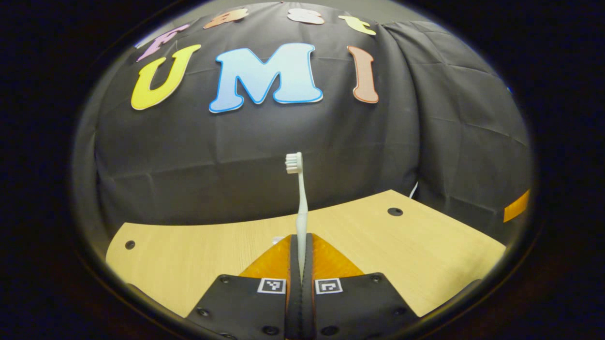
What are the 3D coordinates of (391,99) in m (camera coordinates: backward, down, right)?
(-0.599, -0.402, 0.447)

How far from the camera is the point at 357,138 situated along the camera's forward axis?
0.589 metres

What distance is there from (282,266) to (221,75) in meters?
0.641

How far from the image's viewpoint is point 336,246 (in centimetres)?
35.0

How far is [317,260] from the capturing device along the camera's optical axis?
0.090m

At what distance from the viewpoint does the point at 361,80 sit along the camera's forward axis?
1.720ft

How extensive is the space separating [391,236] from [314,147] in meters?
0.423

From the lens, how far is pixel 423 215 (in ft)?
1.361

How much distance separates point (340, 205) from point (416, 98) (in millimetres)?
802

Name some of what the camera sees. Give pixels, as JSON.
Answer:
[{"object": "brush", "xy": [300, 202]}]

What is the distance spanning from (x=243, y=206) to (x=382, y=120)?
0.733m

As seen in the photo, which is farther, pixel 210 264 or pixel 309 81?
pixel 309 81

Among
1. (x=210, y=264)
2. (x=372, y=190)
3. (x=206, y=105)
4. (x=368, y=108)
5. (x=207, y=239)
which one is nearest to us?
(x=210, y=264)

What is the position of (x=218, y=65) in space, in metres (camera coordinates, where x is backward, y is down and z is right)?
(-0.389, -0.458, -0.322)

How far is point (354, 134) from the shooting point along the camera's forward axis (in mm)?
579

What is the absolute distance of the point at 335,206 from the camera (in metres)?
0.563

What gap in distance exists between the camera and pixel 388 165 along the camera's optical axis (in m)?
0.678

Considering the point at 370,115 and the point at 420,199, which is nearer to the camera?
the point at 370,115
